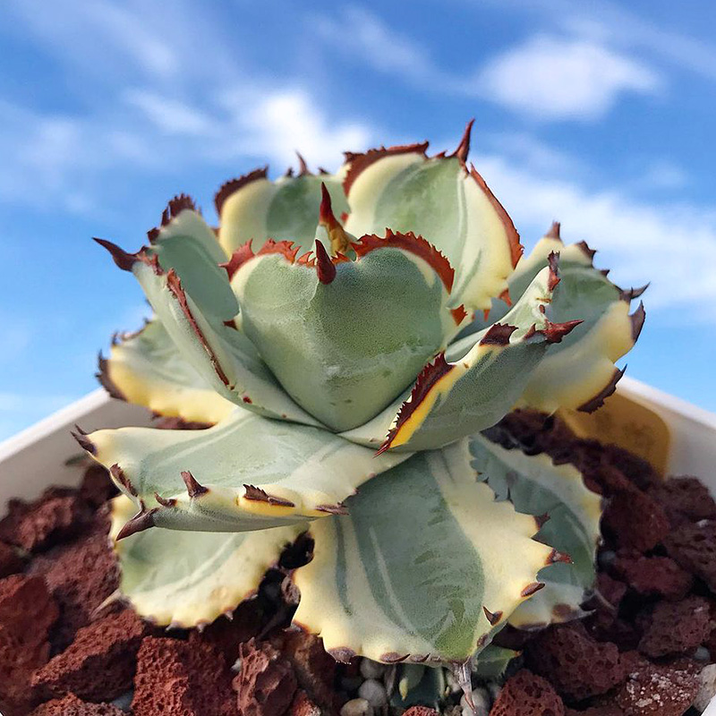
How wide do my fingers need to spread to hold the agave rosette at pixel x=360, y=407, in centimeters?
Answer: 9.3cm or so.
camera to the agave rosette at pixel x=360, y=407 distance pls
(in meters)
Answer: The camera is 0.211m from the agave rosette at pixel x=360, y=407.
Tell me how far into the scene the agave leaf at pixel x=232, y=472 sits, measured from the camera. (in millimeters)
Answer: Approximately 205mm.
